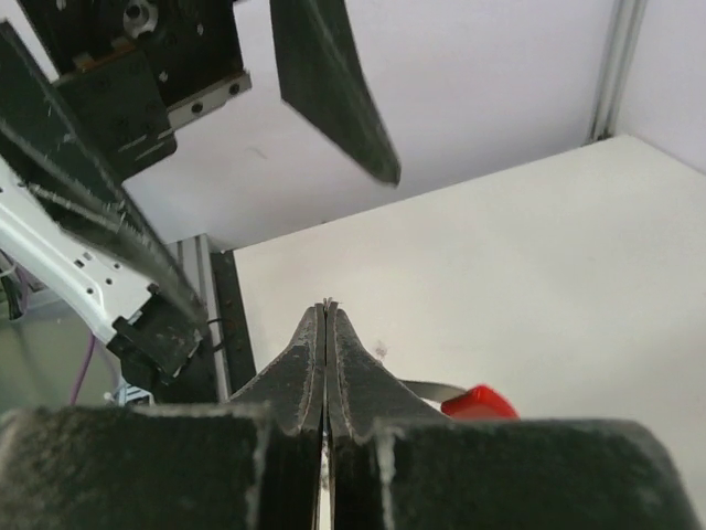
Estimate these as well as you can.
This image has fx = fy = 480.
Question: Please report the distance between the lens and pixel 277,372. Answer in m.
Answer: roughly 0.093 m

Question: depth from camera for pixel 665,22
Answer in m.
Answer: roughly 0.712 m

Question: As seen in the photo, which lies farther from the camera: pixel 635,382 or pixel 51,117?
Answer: pixel 635,382

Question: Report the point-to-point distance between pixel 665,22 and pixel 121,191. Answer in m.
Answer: roughly 0.844 m

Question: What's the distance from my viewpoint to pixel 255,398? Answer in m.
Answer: roughly 0.079 m

